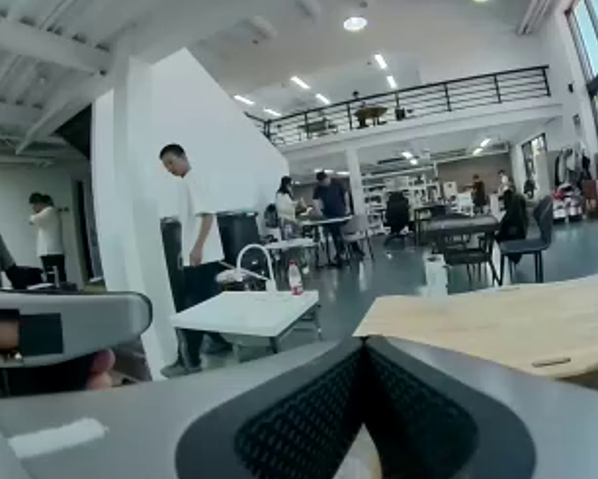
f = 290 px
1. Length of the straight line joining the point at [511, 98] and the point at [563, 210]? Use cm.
That's roughly 283.6 cm.
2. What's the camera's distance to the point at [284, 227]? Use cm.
472.8 cm, roughly.
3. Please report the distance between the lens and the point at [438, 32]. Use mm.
The depth is 5215 mm.
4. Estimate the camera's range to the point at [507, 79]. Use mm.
About 4768 mm from the camera.
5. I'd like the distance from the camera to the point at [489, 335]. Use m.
Around 0.875 m.
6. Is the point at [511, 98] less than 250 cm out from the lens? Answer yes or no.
No.
